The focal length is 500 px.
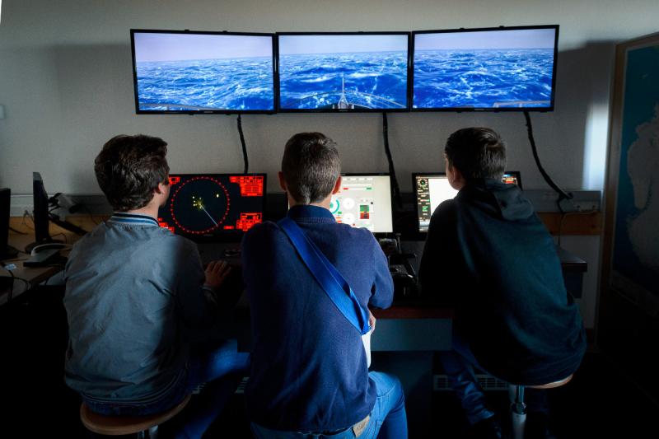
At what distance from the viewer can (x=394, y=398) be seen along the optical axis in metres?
1.51

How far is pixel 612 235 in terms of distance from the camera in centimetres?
258

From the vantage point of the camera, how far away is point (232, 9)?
2492mm

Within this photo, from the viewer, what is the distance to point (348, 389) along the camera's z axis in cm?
118

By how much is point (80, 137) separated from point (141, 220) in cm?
153

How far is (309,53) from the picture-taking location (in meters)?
2.36

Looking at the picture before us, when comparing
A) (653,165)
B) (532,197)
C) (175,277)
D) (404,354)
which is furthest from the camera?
(532,197)

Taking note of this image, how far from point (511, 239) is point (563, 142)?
1450 millimetres

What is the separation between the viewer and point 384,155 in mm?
2645

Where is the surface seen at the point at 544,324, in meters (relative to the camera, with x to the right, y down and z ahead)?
(0.63, 0.31, 1.47)

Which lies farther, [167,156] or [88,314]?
[167,156]

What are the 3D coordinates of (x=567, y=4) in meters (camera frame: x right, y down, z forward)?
(1.19, -1.08, 2.51)

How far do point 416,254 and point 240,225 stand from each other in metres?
0.83

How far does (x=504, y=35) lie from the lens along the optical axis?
91.3 inches

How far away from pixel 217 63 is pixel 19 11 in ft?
3.58

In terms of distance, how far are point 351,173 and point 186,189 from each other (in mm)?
789

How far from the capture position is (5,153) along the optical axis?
265 centimetres

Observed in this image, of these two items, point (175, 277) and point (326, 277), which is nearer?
point (326, 277)

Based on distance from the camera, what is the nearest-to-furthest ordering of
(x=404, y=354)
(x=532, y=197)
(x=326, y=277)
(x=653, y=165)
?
(x=326, y=277) → (x=404, y=354) → (x=653, y=165) → (x=532, y=197)

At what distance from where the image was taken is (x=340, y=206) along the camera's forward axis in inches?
93.4

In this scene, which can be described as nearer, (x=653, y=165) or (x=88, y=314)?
(x=88, y=314)

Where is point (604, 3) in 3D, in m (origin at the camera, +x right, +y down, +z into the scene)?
(1.38, -1.08, 2.51)

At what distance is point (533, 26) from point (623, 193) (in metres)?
0.94
